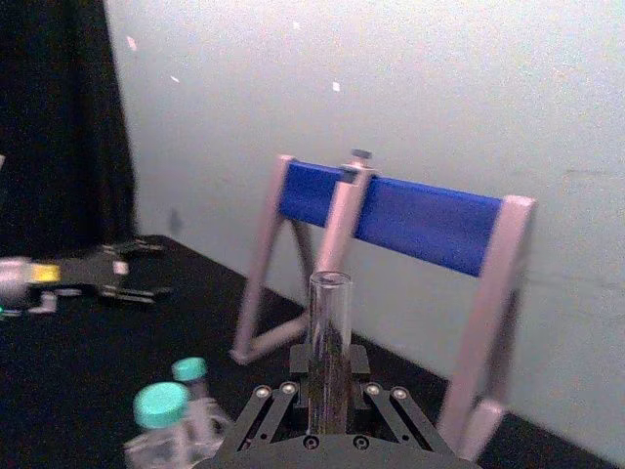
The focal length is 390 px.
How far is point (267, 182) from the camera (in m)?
0.675
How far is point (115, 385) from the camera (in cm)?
46.7
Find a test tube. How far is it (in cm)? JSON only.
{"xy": [330, 287], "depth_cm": 13.5}
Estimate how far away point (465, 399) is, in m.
0.324
